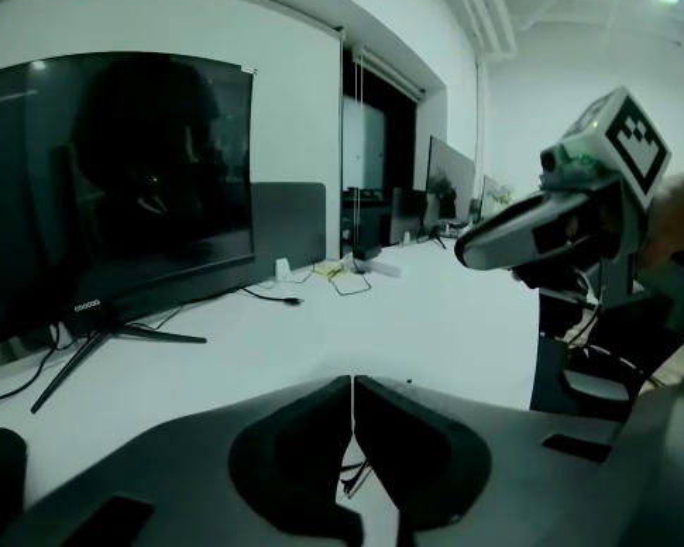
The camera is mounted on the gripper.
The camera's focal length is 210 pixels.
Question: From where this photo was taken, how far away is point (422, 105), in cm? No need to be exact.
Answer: 132 cm

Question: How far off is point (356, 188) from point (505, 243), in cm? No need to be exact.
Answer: 118 cm

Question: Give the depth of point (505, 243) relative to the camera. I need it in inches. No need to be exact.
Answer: 5 in

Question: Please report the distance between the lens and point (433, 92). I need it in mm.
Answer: 1236 mm

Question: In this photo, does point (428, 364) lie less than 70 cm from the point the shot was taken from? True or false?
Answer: true

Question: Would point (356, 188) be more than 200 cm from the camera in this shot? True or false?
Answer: false

